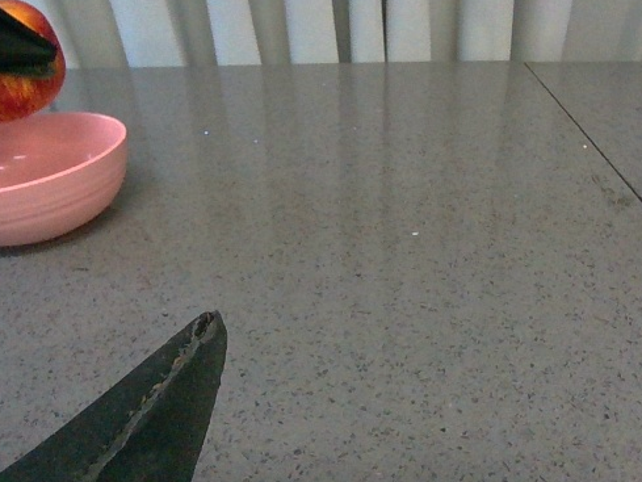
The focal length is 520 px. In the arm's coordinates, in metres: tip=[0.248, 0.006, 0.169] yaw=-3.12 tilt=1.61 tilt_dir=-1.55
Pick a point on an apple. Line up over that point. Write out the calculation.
Apple: at (8, 96)
Spot straight below the gripper: below the picture
Error right in the picture ≈ -0.211 m
Error up in the picture ≈ 0.197 m
Picture right, in the arm's axes = (cos(yaw), sin(yaw)) = (cos(-3.12), sin(-3.12)) = (-1.000, -0.022)
Picture up, in the arm's axes = (-sin(yaw), cos(yaw)) = (0.022, -1.000)
Move = error right × picture right + error up × picture up = -0.211 × (-1.000, -0.022) + 0.197 × (0.022, -1.000) = (0.215, -0.192) m
Goal = tip + move = (0.248, 0.006) + (0.215, -0.192) = (0.463, -0.186) m
Distance to move = √(0.215² + (-0.192)²) = 0.288 m
Lined up before the move (within 0.02 m)? 0.288 ≥ 0.02, so no
